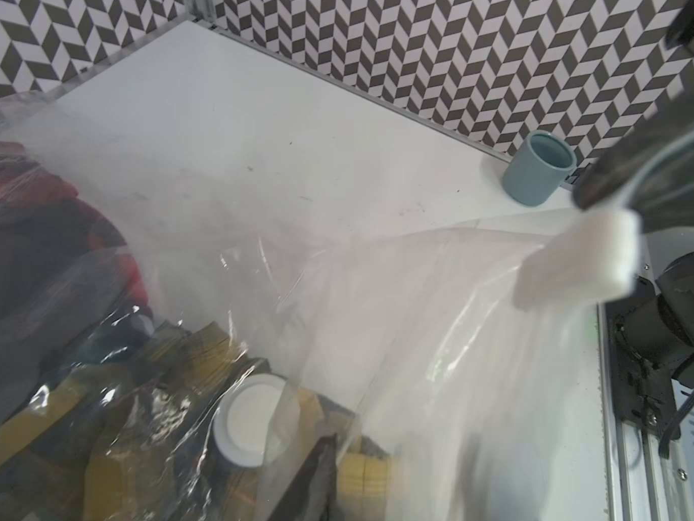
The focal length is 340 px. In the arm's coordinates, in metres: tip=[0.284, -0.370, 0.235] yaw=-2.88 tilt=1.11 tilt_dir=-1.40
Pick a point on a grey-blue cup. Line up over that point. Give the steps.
Grey-blue cup: at (544, 162)
Spot straight below the gripper: (317, 479)
Gap right in the image: about 0.252 m
Gap up in the image: about 0.316 m
Image right, in the arm's axes = (cos(yaw), sin(yaw)) = (cos(-2.88), sin(-2.88)) = (-0.966, -0.259)
Image up, in the arm's axes = (-sin(yaw), cos(yaw)) = (0.259, -0.966)
Move = gap right * image right + gap up * image up = 0.252 * (-0.966, -0.259) + 0.316 * (0.259, -0.966) = (-0.162, -0.371) m
New position = tip + move = (0.284, -0.370) + (-0.162, -0.371) = (0.122, -0.741) m
Length of the move = sqrt((-0.162)^2 + (-0.371)^2) = 0.405 m
Already lined up (within 0.02 m)? 0.405 >= 0.02, so no
